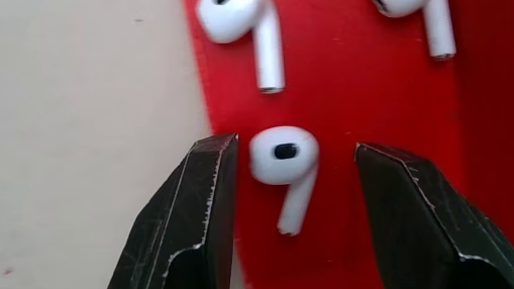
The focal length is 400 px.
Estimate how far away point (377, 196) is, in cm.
8.9
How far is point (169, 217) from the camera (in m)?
0.07
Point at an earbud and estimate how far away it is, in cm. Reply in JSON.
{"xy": [283, 168], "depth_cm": 10.3}
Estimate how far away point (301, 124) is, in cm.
11.1
